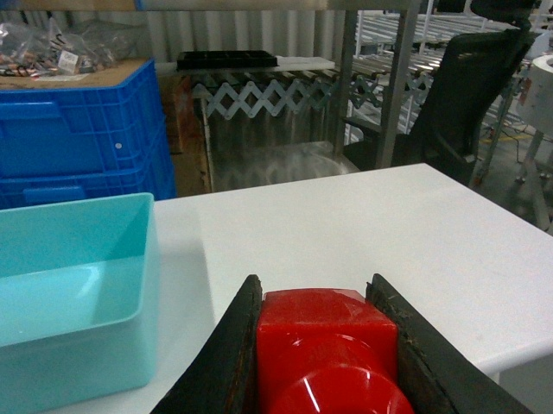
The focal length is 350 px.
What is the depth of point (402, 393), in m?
0.064
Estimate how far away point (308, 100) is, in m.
1.675
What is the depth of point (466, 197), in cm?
70.2
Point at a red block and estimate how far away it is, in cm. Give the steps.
Location: (324, 344)
Endpoints: (257, 351), (397, 351)
Size in pixels = 397 − 257 = 140 px
Physical size ≈ 2.9 cm
Distance from the camera = focal length × physical size ÷ size in pixels = 350 × 2.9 ÷ 140 = 7.2 cm
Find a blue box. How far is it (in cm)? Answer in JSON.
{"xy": [77, 267], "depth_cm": 49.1}
